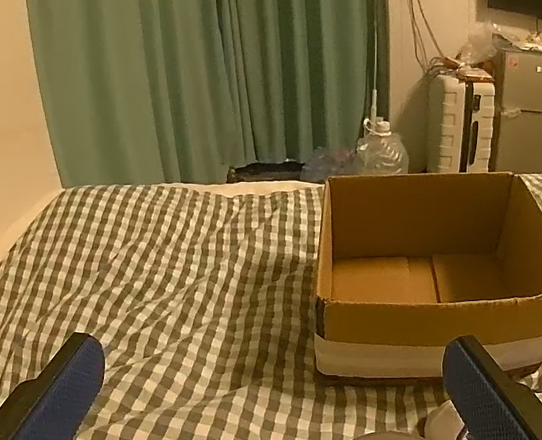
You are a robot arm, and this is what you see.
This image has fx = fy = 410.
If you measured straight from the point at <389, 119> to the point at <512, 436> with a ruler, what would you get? 2280 millimetres
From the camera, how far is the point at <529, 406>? 68 millimetres
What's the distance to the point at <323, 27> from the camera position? 1843 millimetres
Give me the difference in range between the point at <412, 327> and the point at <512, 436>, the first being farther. 223 millimetres
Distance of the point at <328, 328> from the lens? 304 millimetres
